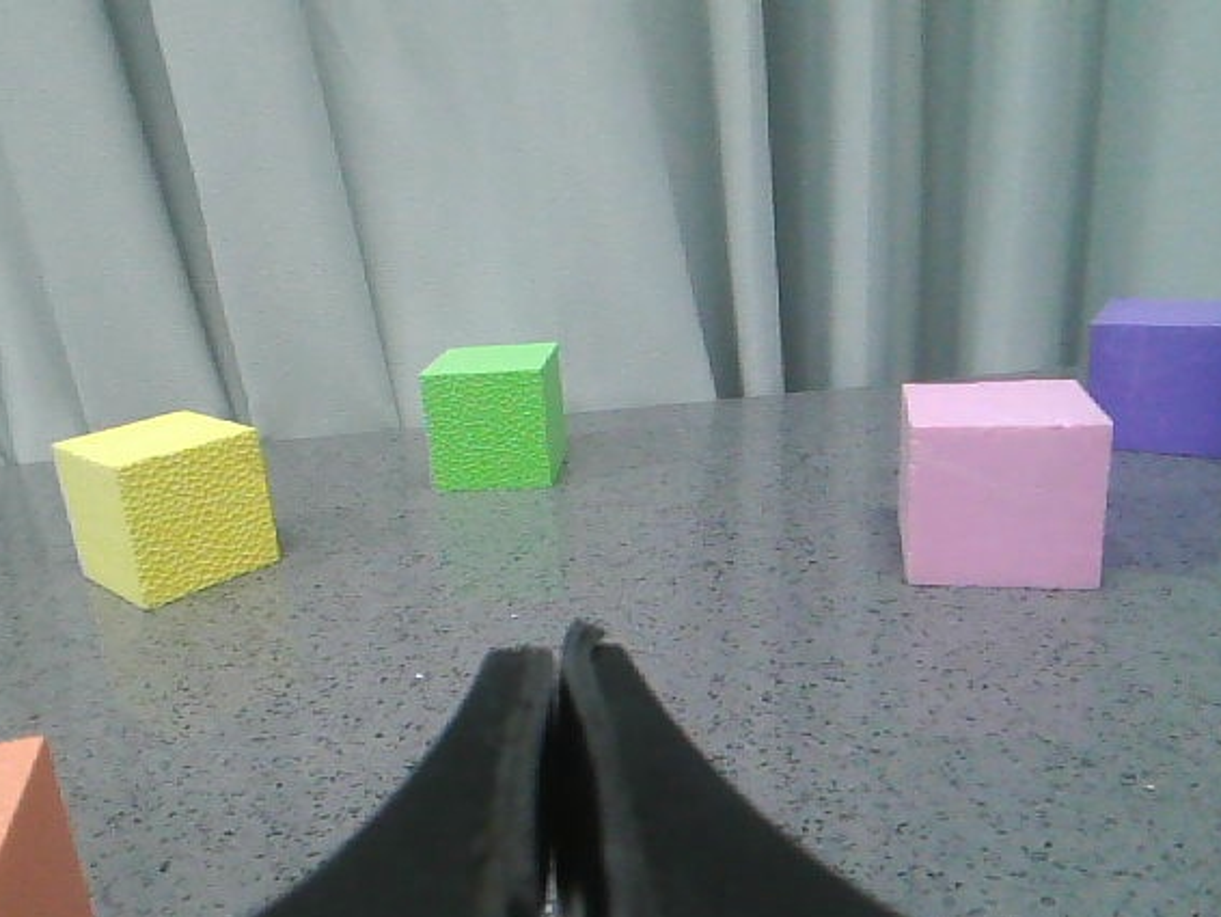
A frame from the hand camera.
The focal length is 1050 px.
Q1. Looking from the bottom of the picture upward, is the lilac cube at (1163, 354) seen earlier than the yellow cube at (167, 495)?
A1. No.

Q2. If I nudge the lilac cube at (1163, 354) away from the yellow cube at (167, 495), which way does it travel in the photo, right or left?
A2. Right.

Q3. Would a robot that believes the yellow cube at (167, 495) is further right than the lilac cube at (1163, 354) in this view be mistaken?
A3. Yes.

